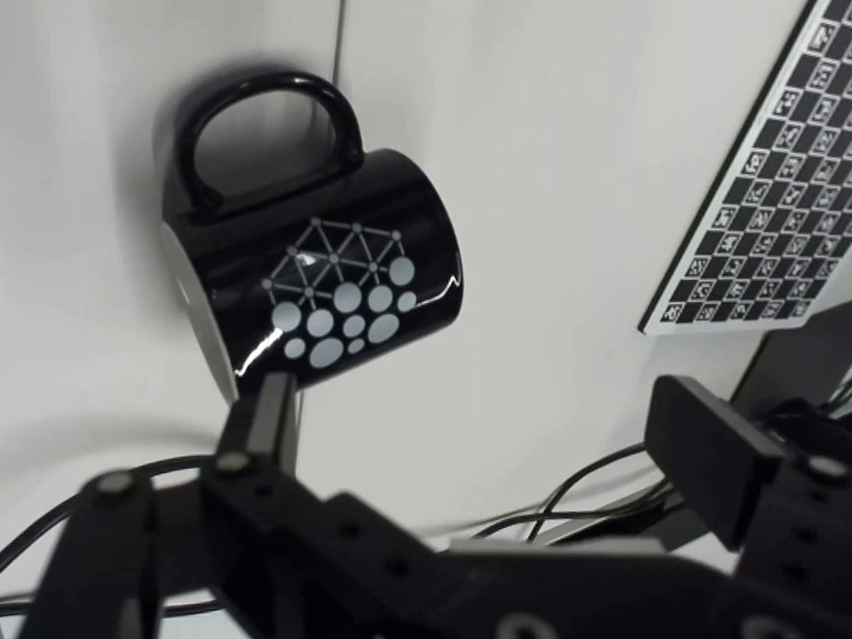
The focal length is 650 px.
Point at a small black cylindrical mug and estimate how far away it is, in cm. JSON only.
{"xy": [315, 263], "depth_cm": 23.1}
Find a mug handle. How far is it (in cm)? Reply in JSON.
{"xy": [291, 81], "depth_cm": 25.5}
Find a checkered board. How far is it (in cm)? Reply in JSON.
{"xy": [820, 156], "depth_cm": 50.4}
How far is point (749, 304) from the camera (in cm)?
58.1
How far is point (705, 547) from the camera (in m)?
0.917
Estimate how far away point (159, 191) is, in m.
0.271
